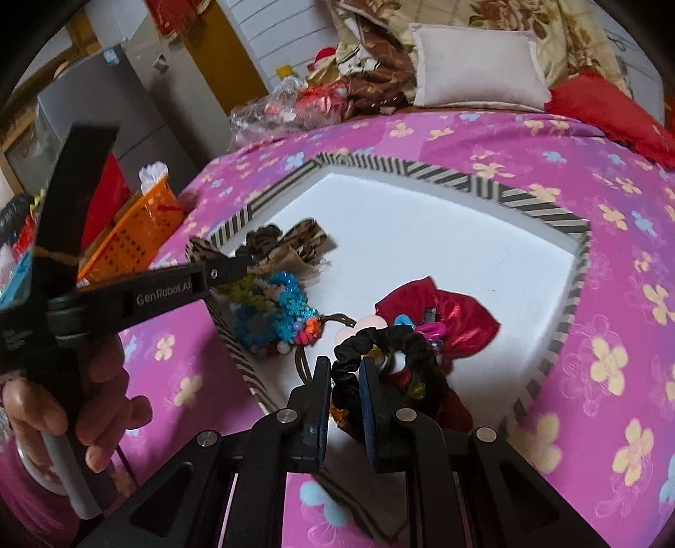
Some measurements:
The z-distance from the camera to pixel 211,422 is 17 centimeters.
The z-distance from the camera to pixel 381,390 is 9 centimeters.
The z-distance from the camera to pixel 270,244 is 25 centimeters.
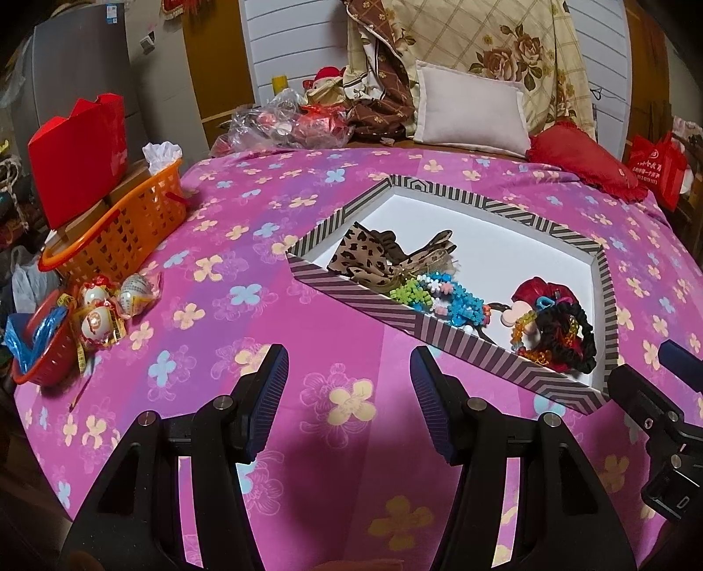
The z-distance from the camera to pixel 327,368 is 21 centimeters.
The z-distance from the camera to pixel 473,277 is 26 centimeters.
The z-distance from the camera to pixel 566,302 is 19 centimeters.
